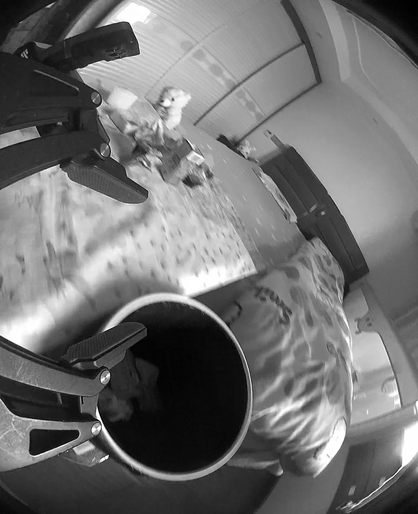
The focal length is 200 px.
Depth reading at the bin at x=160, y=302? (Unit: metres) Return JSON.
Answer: {"result_m": 0.202}
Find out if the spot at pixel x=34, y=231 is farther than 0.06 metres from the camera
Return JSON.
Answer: {"result": true}
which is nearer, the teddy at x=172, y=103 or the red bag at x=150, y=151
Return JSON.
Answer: {"result": "red bag"}
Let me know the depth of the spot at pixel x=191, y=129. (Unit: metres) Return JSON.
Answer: {"result_m": 1.076}
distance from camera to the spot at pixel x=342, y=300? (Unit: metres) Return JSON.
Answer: {"result_m": 1.560}
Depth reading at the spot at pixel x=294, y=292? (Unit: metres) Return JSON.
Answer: {"result_m": 0.510}
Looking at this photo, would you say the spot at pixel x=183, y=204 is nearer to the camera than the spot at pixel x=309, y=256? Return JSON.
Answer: {"result": true}
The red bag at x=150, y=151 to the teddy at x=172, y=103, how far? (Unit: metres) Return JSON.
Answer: {"result_m": 0.558}
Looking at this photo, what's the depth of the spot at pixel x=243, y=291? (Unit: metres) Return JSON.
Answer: {"result_m": 0.474}
